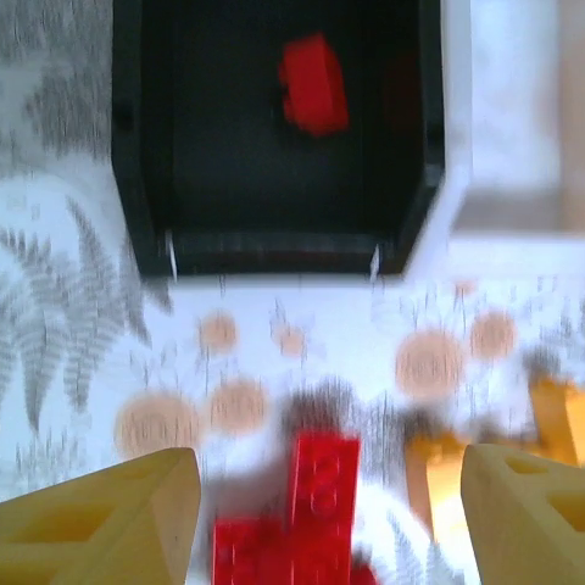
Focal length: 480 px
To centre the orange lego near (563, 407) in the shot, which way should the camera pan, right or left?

Right.

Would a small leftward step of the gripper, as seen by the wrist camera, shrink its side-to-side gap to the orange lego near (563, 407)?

No.

